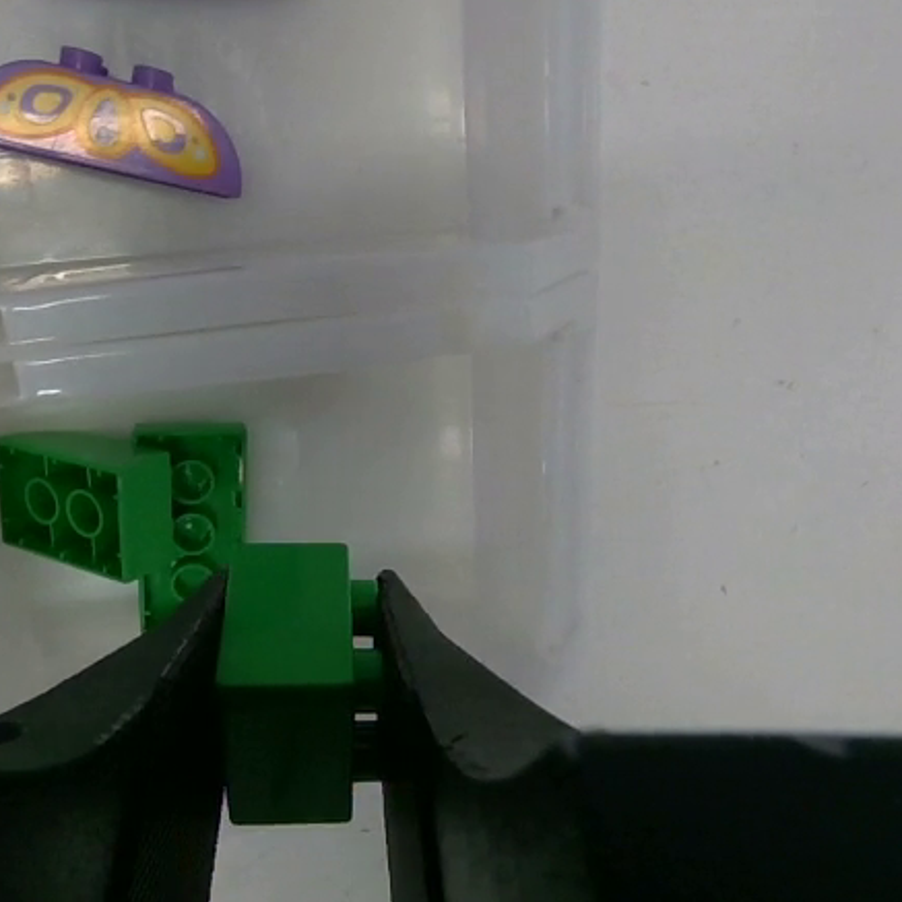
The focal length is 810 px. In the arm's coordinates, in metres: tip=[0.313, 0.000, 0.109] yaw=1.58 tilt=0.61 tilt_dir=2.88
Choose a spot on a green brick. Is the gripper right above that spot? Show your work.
Green brick: pixel (287, 630)
Going straight down, the gripper lands at: (305, 581)
Gap right in the image ≈ -0.007 m
Gap up in the image ≈ 0.004 m
Image right, in the arm's axes = (cos(yaw), sin(yaw)) = (cos(1.58), sin(1.58)) = (-0.009, 1.000)
Image up, in the arm's axes = (-sin(yaw), cos(yaw)) = (-1.000, -0.009)
Move = gap right × image right + gap up × image up = -0.007 × (-0.009, 1.000) + 0.004 × (-1.000, -0.009) = (-0.004, -0.007) m
Target = tip + move = (0.313, 0.000) + (-0.004, -0.007) = (0.309, -0.007) m
Length of the move = √((-0.004)² + (-0.007)²) = 0.008 m
Lined up (within 0.02 m)? 0.008 < 0.02, so yes
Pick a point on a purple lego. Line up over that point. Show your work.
Purple lego: pixel (73, 114)
Going straight down, the gripper lands at: (305, 581)
Gap right in the image ≈ -0.042 m
Gap up in the image ≈ 0.086 m
Image right, in the arm's axes = (cos(yaw), sin(yaw)) = (cos(1.58), sin(1.58)) = (-0.009, 1.000)
Image up, in the arm's axes = (-sin(yaw), cos(yaw)) = (-1.000, -0.009)
Move = gap right × image right + gap up × image up = -0.042 × (-0.009, 1.000) + 0.086 × (-1.000, -0.009) = (-0.086, -0.043) m
Target = tip + move = (0.313, 0.000) + (-0.086, -0.043) = (0.227, -0.043) m
Length of the move = √((-0.086)² + (-0.043)²) = 0.096 m
Lined up to begin with (within 0.02 m)? 0.096 ≥ 0.02, so no
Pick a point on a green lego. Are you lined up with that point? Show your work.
Green lego: pixel (85, 502)
Going straight down, the gripper lands at: (305, 581)
Gap right in the image ≈ -0.048 m
Gap up in the image ≈ -0.006 m (measured in the arm's xy plane; from this camera angle, the point appears above the landing spot)
Image right, in the arm's axes = (cos(yaw), sin(yaw)) = (cos(1.58), sin(1.58)) = (-0.009, 1.000)
Image up, in the arm's axes = (-sin(yaw), cos(yaw)) = (-1.000, -0.009)
Move = gap right × image right + gap up × image up = -0.048 × (-0.009, 1.000) + (-0.006) × (-1.000, -0.009) = (0.006, -0.048) m
Target = tip + move = (0.313, 0.000) + (0.006, -0.048) = (0.319, -0.048) m
Length of the move = √(0.006² + (-0.048)²) = 0.048 m
Lined up (within 0.02 m)? 0.048 ≥ 0.02, so no
